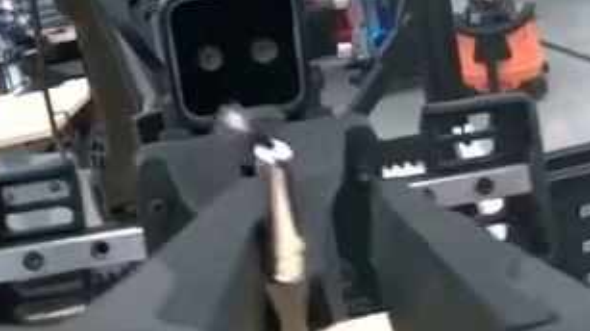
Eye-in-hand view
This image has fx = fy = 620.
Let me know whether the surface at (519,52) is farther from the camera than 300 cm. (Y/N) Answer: Y
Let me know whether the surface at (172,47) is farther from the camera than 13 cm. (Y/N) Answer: Y
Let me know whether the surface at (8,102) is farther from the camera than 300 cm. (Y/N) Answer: N
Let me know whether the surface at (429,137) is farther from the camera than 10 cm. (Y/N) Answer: Y
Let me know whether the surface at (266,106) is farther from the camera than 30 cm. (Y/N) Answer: N
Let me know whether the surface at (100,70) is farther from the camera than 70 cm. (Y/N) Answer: N
